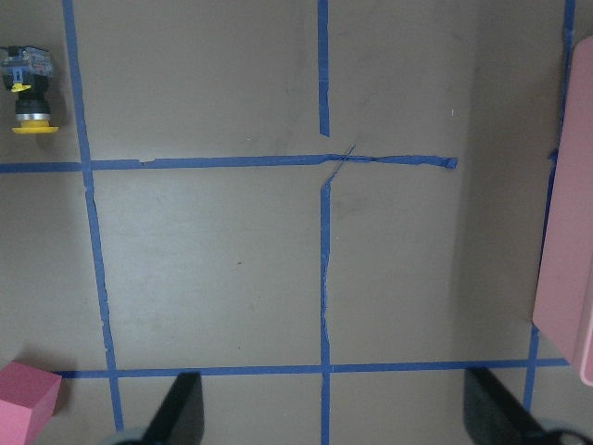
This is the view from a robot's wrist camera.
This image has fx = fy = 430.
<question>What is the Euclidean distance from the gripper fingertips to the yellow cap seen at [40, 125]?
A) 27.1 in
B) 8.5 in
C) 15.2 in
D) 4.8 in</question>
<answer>C</answer>
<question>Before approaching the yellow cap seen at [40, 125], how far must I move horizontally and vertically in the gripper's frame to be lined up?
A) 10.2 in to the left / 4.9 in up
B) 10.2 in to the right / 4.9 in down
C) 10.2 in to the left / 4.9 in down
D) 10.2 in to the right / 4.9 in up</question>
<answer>A</answer>
